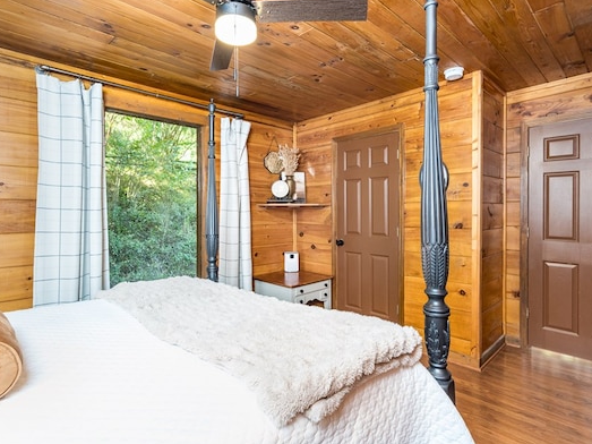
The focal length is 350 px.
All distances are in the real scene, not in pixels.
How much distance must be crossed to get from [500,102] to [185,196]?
9.47 feet

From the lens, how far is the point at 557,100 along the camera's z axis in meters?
2.79

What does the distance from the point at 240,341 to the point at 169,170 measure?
84.5 inches

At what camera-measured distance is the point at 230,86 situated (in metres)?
2.83

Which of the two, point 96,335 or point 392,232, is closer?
point 96,335

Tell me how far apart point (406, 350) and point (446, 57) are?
2.05 m

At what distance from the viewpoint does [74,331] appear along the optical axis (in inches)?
55.4

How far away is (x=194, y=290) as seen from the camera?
2006mm

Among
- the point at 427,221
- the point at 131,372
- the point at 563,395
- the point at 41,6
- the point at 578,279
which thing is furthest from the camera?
the point at 578,279

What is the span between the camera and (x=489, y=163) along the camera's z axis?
2757 millimetres

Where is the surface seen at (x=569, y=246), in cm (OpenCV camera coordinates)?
(221, 20, 277)

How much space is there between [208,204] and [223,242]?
0.63 m

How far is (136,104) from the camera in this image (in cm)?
274

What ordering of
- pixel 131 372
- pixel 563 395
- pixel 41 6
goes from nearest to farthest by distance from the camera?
1. pixel 131 372
2. pixel 41 6
3. pixel 563 395

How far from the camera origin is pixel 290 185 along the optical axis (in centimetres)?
370

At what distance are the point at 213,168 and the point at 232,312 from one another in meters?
1.46

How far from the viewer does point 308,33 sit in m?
2.01

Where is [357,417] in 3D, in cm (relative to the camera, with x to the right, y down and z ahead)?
(18, 59, 104)

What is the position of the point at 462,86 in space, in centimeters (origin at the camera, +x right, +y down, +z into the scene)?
(130, -105, 267)

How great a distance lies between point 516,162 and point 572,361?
5.51 feet

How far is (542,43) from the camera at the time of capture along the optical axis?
7.12ft

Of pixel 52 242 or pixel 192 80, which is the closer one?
pixel 52 242

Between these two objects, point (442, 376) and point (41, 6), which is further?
point (41, 6)
